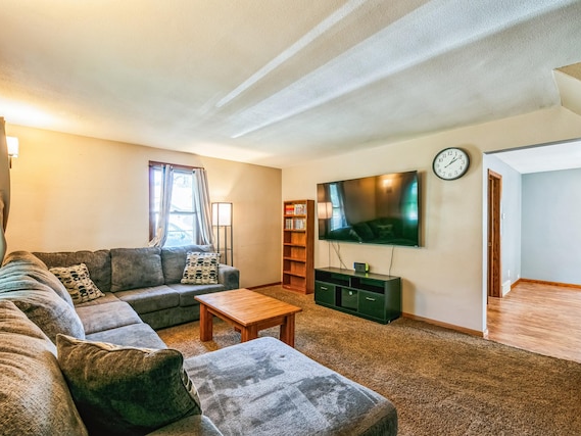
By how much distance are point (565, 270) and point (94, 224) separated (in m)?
8.07

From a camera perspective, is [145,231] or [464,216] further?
[145,231]

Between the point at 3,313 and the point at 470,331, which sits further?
the point at 470,331

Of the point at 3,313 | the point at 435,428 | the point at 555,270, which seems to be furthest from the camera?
the point at 555,270

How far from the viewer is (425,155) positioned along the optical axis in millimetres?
3595

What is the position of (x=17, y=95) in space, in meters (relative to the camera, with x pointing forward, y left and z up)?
(2.44, 2.36, 1.06)

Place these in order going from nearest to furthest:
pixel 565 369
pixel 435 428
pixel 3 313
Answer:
pixel 3 313 < pixel 435 428 < pixel 565 369

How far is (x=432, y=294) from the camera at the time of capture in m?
3.51

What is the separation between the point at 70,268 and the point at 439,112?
4144 millimetres

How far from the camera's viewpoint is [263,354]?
1692mm

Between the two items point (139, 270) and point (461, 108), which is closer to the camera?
point (461, 108)

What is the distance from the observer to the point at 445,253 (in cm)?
341

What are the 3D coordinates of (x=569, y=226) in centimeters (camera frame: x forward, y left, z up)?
(541, -532, -16)

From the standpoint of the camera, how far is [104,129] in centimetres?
333

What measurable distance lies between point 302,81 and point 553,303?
505cm

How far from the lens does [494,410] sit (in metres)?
1.89

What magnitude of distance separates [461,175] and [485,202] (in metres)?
0.40

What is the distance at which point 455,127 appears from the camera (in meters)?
3.24

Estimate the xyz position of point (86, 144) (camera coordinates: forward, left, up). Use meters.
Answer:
(3.64, 2.63, 0.95)

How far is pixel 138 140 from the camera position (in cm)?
380

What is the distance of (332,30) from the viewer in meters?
1.61

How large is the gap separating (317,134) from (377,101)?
1053 mm

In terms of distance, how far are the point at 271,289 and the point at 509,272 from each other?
4.39 metres
